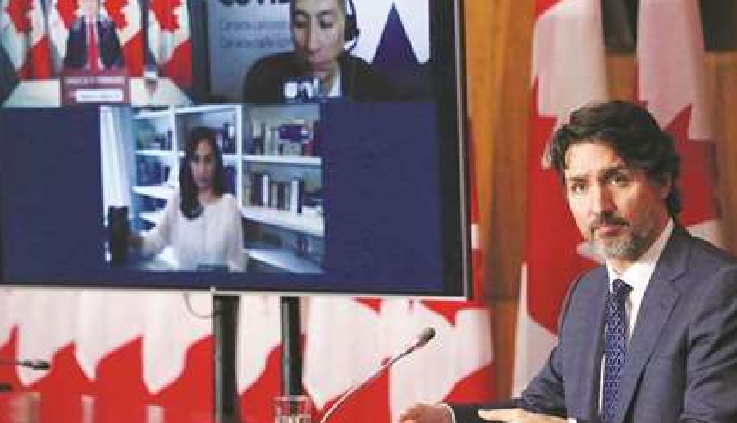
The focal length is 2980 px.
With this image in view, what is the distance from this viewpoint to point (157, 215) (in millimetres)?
7562

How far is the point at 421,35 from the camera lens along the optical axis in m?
6.83

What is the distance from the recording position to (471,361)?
7.81 metres

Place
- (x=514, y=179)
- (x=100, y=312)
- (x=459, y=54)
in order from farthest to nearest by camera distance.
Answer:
1. (x=100, y=312)
2. (x=514, y=179)
3. (x=459, y=54)

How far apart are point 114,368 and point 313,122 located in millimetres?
2840

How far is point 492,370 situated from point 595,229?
2562mm

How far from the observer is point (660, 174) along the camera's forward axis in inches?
209

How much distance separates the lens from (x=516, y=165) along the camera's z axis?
8.11m

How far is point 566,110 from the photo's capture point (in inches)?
289

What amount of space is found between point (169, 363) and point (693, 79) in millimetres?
3007

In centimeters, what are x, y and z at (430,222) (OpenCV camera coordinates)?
(14, 3, 690)

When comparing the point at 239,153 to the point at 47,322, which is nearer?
the point at 239,153

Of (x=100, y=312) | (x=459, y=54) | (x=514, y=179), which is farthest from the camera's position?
(x=100, y=312)

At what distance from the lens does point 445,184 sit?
6853 millimetres

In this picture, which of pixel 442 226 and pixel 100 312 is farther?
pixel 100 312

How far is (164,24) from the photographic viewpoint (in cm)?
753

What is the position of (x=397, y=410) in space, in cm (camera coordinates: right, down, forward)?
(8, 54, 818)

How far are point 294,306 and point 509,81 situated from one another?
1.07m

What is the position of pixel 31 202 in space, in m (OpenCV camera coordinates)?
(-0.90, -0.03, 7.96)

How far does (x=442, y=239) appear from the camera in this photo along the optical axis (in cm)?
689

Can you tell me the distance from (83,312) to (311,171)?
2.90m

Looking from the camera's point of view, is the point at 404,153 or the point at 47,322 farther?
the point at 47,322

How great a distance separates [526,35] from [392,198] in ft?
3.93
